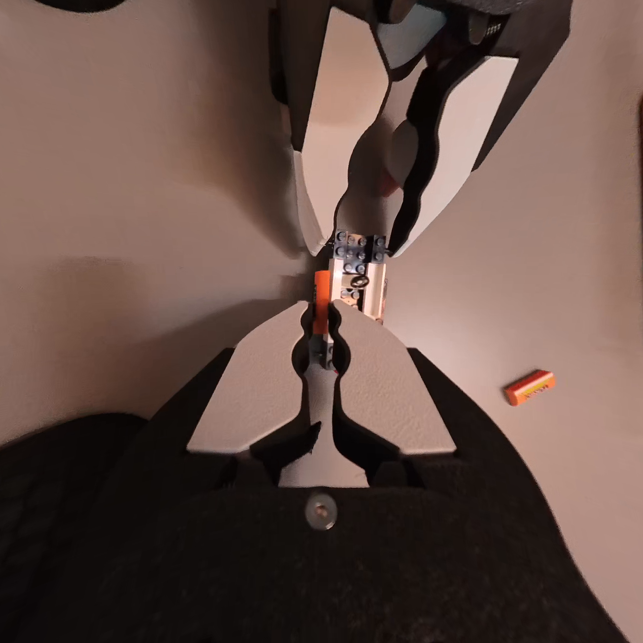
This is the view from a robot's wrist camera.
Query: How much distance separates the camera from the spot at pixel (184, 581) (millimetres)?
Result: 41 mm
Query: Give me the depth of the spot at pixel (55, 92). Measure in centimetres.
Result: 15.8 cm
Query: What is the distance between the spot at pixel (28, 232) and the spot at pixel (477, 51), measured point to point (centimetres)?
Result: 23.8 cm
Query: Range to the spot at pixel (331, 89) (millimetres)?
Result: 96 mm
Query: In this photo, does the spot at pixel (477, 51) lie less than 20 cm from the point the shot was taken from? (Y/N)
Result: Y
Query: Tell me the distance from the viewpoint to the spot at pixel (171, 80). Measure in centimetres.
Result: 16.6 cm
